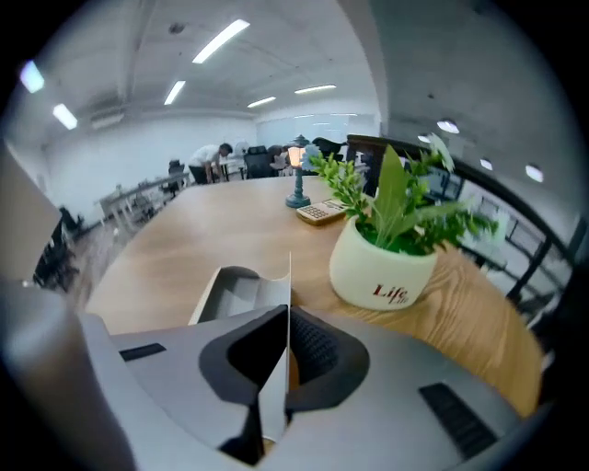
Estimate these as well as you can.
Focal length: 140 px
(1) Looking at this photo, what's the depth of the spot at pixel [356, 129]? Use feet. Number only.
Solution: 12.0
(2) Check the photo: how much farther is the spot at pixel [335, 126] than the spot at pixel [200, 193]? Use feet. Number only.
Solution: 10.9
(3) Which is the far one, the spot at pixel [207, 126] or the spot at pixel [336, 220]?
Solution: spot at pixel [207, 126]
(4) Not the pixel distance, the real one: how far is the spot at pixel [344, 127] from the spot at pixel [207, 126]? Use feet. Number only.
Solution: 16.0
